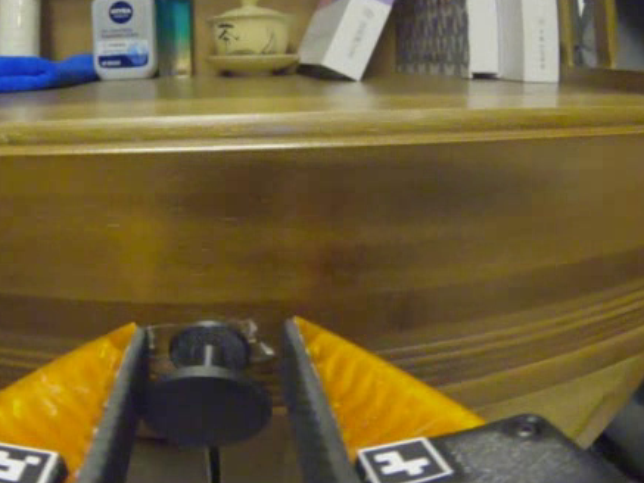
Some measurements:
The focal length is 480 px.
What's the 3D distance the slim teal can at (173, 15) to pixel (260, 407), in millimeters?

413

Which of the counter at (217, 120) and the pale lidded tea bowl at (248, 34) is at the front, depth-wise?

counter

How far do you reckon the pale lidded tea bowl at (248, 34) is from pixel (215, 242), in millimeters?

291

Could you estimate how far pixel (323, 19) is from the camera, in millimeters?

349

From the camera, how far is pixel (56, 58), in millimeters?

403

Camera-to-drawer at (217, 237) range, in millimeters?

146

